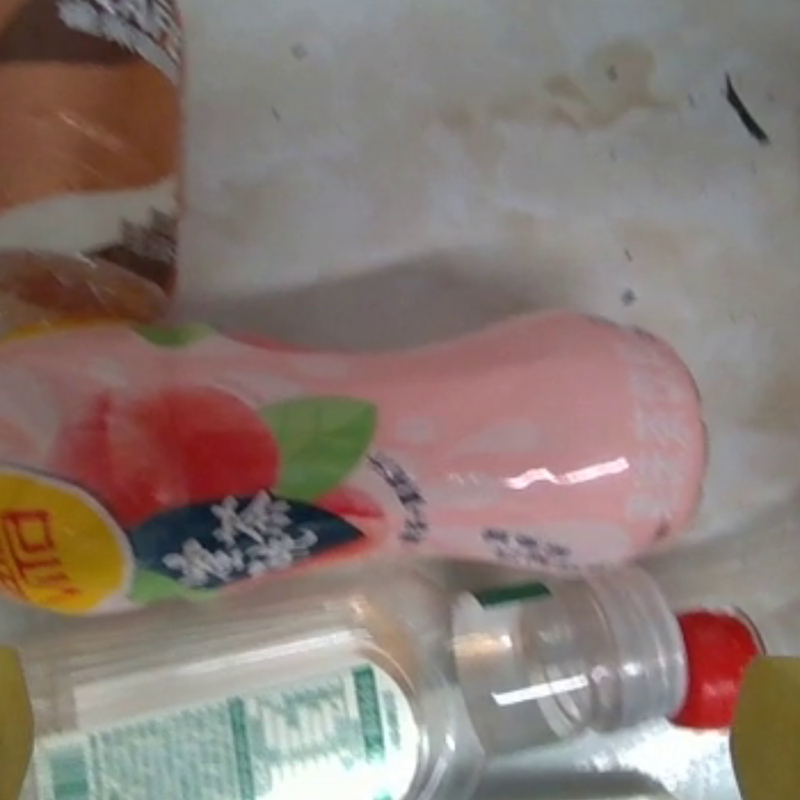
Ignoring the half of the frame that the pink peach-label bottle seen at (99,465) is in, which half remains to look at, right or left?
right
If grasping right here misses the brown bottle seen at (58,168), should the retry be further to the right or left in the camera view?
left
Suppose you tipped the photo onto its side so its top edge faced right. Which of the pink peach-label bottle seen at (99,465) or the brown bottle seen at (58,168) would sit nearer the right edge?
the brown bottle
